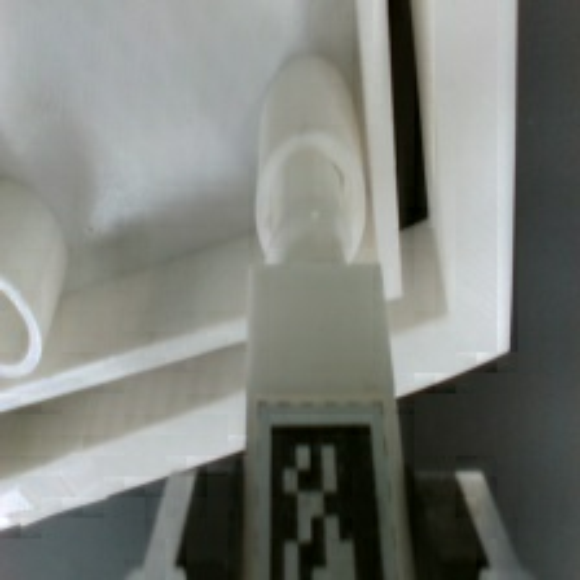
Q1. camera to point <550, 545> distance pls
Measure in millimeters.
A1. ~264 millimeters

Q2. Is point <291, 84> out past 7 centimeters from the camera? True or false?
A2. True

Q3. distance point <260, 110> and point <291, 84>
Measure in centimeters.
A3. ~2.2 centimeters

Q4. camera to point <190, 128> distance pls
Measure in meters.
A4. ~0.144 meters

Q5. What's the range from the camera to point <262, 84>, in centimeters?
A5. ~13.7 centimeters

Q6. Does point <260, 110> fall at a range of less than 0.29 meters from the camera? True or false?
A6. True

